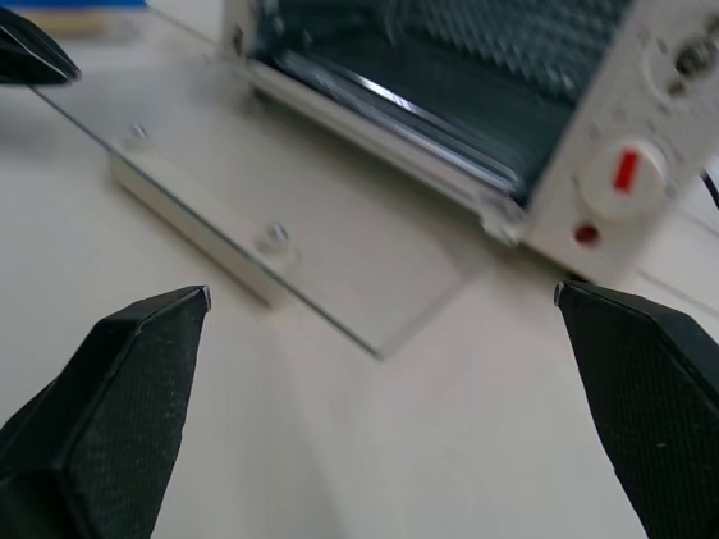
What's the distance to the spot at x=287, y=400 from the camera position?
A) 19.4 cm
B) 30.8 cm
A
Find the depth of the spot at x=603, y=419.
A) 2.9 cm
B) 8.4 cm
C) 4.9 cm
B
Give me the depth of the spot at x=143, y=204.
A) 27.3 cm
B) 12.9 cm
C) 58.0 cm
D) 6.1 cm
A
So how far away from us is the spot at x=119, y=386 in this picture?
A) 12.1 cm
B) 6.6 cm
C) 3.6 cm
B
